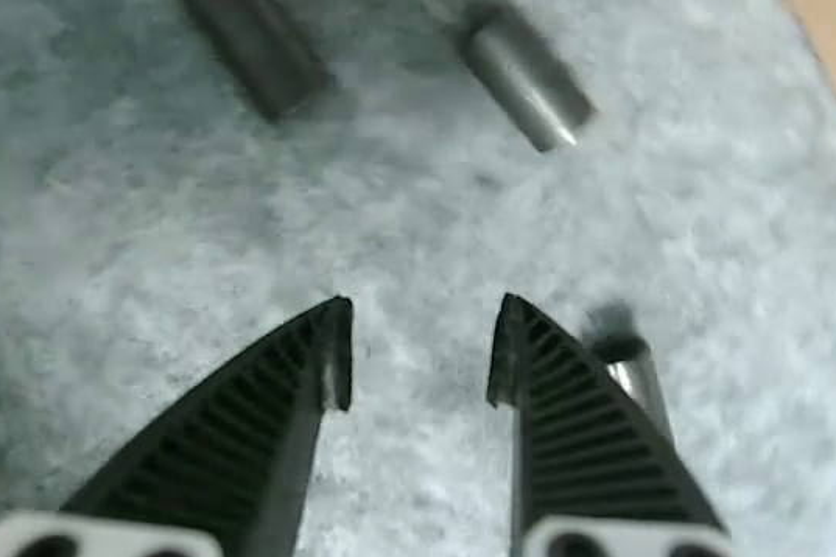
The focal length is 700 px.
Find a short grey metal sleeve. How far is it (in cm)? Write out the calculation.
Pixel: (505, 53)
Edges: (467, 5), (575, 137)
Apparent span = √((575 - 467)² + (137 - 5)²) = 171 px
Real span ≈ 4.2 cm
Depth = focal length · real span / apparent span = 700 · 4.2 / 171 = 17.2 cm
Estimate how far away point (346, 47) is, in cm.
16.7
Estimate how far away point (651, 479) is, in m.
0.085
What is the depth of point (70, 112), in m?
0.151
